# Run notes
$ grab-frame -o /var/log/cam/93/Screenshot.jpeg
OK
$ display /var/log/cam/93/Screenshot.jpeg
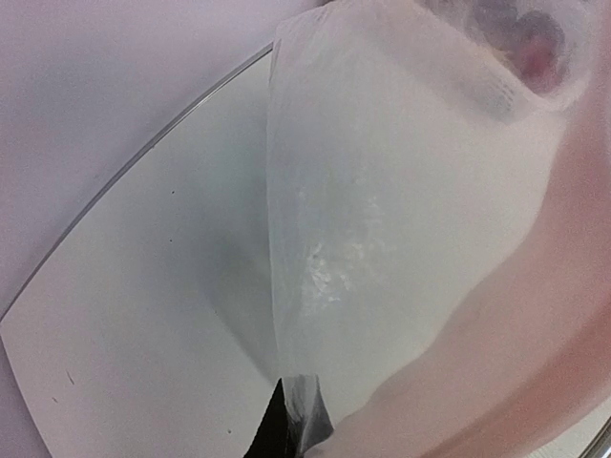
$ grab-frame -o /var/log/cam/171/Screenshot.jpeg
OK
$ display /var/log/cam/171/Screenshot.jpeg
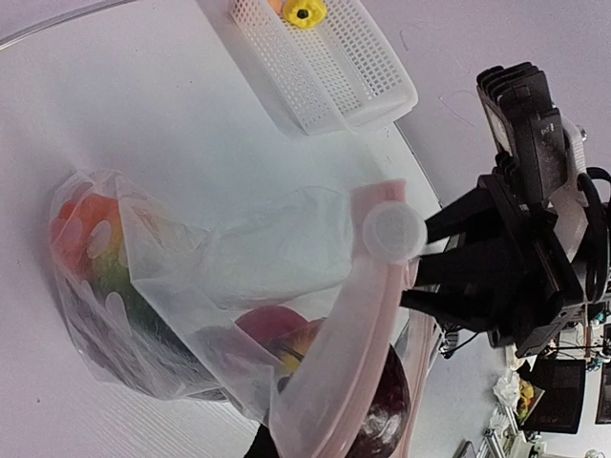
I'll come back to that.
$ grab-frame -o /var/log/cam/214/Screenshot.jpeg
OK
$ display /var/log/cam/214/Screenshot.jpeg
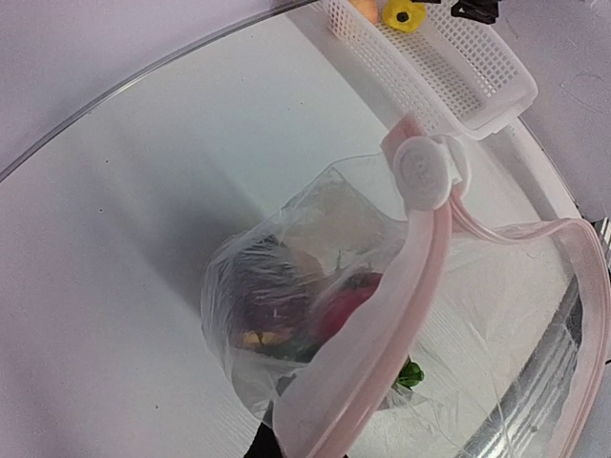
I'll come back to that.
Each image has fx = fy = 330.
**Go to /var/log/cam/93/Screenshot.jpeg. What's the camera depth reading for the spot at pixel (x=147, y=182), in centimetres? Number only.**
42.0

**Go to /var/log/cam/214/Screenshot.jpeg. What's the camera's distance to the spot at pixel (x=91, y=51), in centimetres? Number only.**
32.2

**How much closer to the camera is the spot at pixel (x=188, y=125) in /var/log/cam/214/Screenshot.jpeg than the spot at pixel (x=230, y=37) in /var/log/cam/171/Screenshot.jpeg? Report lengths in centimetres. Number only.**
6.0

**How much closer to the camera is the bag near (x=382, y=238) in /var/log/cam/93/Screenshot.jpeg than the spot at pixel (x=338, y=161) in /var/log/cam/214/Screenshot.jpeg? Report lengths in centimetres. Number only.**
6.6

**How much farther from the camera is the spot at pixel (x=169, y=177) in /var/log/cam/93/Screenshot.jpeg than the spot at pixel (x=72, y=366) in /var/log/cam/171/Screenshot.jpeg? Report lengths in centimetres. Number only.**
16.4

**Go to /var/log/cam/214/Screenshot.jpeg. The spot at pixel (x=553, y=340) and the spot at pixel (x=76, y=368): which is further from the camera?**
spot at pixel (x=553, y=340)

